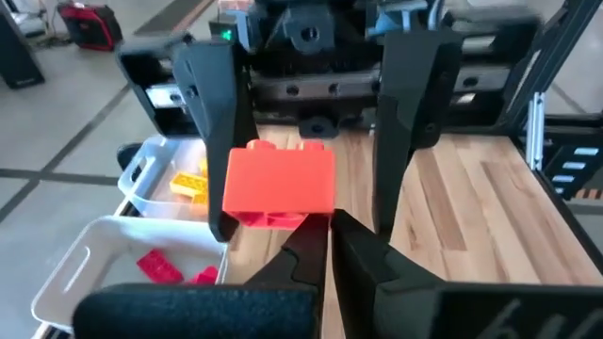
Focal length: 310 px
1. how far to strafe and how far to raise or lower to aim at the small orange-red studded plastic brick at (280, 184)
left by 1.8 cm, up by 1.7 cm
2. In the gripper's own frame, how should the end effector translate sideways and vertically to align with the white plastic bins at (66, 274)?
left by 29.8 cm, down by 18.5 cm
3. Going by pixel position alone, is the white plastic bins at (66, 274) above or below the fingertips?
below
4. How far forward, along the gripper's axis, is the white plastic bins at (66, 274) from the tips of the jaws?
~20.3 cm
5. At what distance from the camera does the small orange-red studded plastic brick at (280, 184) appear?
~10.2 cm
